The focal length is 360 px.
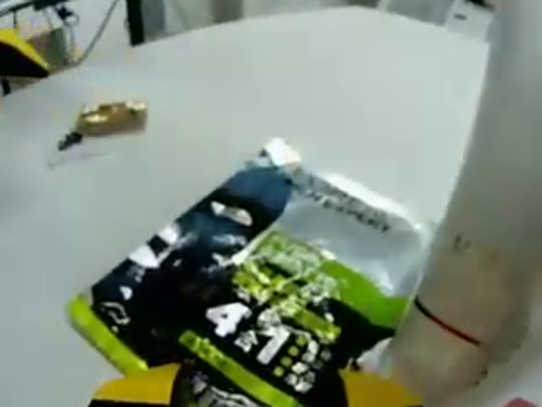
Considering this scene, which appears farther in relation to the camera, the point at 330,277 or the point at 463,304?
the point at 330,277

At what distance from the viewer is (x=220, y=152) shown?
0.794ft

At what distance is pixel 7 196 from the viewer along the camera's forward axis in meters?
0.198

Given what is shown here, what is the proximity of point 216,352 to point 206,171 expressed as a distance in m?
0.125

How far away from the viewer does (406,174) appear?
229 millimetres

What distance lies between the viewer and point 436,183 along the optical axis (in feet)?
0.735

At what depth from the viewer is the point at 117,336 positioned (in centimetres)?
12.7

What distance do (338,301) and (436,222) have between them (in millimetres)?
88

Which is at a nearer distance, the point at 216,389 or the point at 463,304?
the point at 463,304

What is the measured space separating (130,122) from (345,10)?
777mm

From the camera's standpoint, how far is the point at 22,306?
0.439ft

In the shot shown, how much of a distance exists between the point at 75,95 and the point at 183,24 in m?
3.348

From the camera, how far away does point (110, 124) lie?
26.8 cm

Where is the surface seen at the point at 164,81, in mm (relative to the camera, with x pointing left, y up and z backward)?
(112, 130, -355)

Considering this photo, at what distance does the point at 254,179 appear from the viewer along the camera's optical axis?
0.206 m

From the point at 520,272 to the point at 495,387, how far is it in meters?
0.028

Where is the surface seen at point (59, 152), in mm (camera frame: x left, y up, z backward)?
(164, 40, -242)

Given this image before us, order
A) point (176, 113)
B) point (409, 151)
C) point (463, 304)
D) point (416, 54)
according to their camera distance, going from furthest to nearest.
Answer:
point (416, 54), point (176, 113), point (409, 151), point (463, 304)

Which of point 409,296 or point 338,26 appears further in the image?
point 338,26

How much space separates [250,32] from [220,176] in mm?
420

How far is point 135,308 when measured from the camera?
0.139m

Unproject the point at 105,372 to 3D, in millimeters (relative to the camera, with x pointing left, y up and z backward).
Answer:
(63, -65, -116)

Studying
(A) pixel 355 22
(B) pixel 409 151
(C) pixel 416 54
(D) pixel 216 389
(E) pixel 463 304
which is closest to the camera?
(E) pixel 463 304
